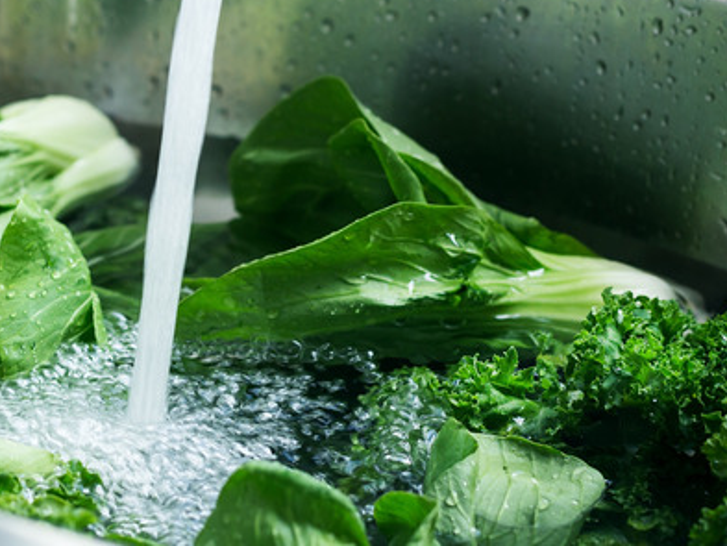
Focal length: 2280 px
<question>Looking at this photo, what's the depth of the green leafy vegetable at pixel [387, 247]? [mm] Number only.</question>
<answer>753</answer>
